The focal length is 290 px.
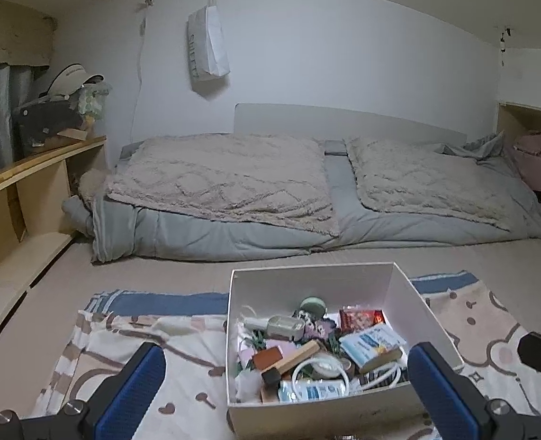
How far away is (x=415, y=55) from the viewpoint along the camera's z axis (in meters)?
1.084

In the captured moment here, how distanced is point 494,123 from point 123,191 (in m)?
1.810

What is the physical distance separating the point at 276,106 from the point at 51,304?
1.034 m

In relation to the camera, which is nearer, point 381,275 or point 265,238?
point 381,275

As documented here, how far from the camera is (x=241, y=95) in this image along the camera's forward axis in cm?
110.2

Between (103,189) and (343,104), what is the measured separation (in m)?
0.973

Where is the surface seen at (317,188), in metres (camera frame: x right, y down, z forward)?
(0.145, -0.098, 0.893)

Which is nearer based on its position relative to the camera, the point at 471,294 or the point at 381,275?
the point at 381,275

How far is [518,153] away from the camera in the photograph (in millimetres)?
1089

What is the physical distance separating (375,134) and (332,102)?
0.793ft

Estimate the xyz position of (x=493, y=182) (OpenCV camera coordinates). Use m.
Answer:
(0.993, -0.212, 1.028)

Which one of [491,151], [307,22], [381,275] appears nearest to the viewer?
[381,275]

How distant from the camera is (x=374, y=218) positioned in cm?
88.5

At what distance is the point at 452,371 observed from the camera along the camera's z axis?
0.073m

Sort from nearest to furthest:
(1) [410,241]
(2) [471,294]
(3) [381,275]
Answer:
(3) [381,275] → (2) [471,294] → (1) [410,241]

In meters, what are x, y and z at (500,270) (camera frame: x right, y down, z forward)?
(0.740, 0.135, 0.714)

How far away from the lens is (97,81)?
33.70 inches

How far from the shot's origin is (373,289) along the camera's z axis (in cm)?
53.2

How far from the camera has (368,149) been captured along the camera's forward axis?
1044 mm

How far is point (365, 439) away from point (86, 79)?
1.230 meters

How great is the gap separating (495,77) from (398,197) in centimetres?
114.4

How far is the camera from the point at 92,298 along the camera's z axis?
570 millimetres

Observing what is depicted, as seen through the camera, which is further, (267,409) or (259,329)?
(259,329)
